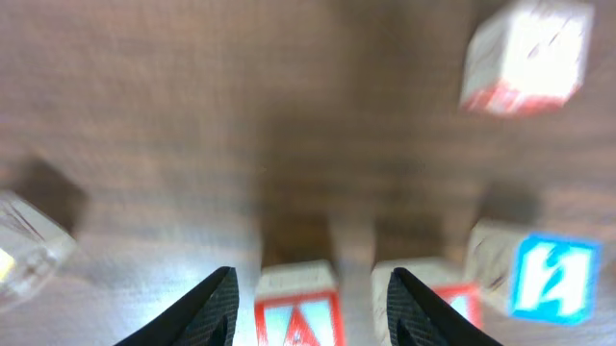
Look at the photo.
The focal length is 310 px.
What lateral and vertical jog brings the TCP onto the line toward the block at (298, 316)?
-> 0.3 cm left / 1.9 cm down.
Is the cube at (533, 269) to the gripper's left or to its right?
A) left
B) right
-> B)
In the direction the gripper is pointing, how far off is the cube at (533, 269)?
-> 1.6 cm.
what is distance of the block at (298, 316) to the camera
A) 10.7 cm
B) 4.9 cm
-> A)
